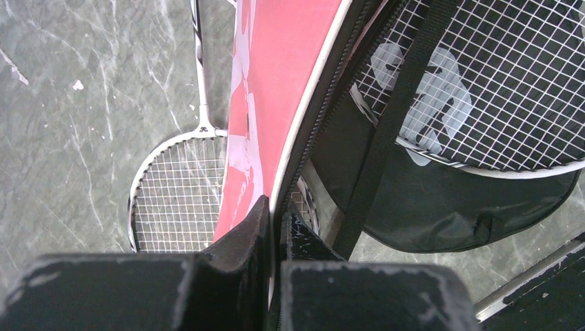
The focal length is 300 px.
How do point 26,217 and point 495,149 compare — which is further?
point 26,217

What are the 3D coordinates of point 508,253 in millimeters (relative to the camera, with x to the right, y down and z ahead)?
(194, 77, 264)

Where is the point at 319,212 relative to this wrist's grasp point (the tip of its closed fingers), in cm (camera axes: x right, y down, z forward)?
(3.2, 2.6, 13.8)

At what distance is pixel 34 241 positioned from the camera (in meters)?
0.355

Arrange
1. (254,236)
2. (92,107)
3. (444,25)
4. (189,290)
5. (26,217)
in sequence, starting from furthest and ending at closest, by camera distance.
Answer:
(26,217), (92,107), (444,25), (254,236), (189,290)

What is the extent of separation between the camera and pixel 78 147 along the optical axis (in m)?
0.329

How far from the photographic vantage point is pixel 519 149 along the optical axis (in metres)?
0.240

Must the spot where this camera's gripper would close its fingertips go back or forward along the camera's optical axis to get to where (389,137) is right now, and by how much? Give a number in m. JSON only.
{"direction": "forward", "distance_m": 0.105}

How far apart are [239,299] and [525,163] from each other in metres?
0.277

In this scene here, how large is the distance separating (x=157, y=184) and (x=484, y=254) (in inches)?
12.86

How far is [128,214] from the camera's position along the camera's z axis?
0.314m

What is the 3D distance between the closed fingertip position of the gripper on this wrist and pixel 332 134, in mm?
130

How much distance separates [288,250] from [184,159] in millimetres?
252

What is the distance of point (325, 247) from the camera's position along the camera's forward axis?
0.281ft

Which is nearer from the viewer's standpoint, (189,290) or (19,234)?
(189,290)

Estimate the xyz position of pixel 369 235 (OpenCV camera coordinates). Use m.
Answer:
(0.069, 0.060, 0.263)

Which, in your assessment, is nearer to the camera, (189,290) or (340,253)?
(189,290)

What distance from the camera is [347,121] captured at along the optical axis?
0.260 metres

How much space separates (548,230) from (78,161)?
1.546 feet

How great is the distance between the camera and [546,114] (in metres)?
0.236

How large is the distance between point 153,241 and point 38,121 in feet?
0.625

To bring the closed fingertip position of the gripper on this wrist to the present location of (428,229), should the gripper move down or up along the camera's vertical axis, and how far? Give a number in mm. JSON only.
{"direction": "down", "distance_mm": 36}

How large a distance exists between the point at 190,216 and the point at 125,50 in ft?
0.607

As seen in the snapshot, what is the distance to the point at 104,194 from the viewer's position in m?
0.330

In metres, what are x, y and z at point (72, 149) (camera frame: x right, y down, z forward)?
(-0.245, -0.020, 0.330)

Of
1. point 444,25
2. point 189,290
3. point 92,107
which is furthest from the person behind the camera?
point 92,107

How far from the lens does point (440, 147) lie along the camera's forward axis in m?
0.253
